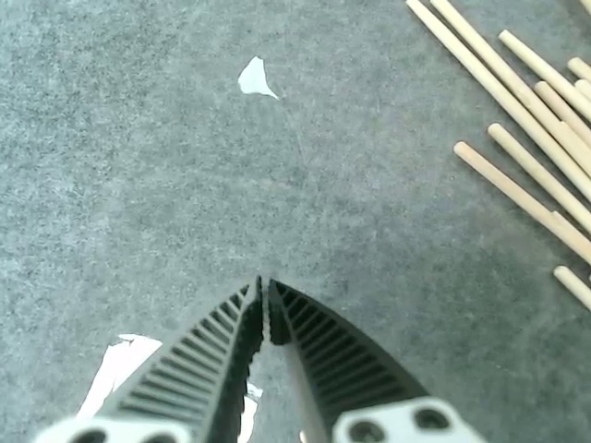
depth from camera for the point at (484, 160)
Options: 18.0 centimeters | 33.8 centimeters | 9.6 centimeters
18.0 centimeters
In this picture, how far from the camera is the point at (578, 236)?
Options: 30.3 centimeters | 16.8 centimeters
16.8 centimeters
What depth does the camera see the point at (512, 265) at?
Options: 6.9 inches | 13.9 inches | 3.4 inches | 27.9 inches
6.9 inches
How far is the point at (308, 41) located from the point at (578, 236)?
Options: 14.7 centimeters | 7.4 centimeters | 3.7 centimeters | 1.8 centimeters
14.7 centimeters
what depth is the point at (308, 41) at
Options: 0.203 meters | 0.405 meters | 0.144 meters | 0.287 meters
0.203 meters
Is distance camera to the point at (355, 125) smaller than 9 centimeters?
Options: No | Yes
No
